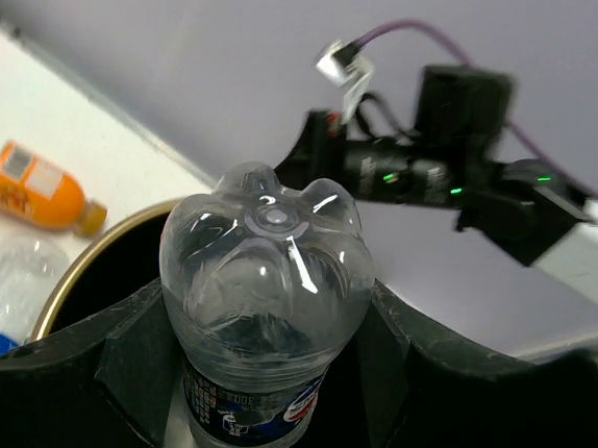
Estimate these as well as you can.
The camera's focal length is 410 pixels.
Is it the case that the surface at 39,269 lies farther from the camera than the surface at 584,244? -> Yep
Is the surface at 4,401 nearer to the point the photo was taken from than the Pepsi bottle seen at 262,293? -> Yep
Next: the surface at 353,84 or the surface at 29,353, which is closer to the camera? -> The surface at 29,353
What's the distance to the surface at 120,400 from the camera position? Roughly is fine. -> 9 centimetres
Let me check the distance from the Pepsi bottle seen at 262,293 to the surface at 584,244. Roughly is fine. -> 29 centimetres
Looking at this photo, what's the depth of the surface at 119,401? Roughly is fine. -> 9 centimetres
